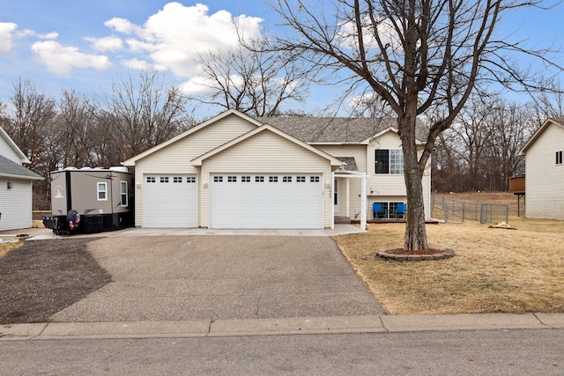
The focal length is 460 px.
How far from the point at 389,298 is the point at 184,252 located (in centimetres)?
689

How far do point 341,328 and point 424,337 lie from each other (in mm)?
1105

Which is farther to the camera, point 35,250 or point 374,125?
point 374,125

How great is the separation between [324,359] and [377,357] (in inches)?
23.0

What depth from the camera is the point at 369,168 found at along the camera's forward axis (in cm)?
2389

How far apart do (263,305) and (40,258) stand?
296 inches

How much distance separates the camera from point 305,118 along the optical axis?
27.4m

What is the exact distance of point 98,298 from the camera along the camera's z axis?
781 cm

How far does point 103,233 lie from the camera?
57.8 feet

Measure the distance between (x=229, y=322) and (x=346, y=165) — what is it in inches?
676

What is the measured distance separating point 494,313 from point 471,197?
43.0m

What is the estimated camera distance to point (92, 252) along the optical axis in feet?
42.2

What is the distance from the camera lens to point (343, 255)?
39.5 ft

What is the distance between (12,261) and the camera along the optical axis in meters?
11.5

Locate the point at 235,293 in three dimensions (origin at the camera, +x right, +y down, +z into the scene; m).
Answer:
(-0.83, 1.89, 8.15)

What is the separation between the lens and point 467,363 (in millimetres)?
4770

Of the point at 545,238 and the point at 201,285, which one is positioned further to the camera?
the point at 545,238

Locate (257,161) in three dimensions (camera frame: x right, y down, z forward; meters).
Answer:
(-1.01, -1.10, 19.03)

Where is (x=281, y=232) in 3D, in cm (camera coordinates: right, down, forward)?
(-2, 169, 1752)

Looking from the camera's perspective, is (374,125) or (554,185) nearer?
(374,125)

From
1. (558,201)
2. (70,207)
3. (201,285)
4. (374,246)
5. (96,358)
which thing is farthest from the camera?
(558,201)

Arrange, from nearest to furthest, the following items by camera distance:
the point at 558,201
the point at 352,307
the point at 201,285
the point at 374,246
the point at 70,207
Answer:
the point at 352,307 < the point at 201,285 < the point at 374,246 < the point at 70,207 < the point at 558,201

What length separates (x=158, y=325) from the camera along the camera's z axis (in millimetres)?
6453
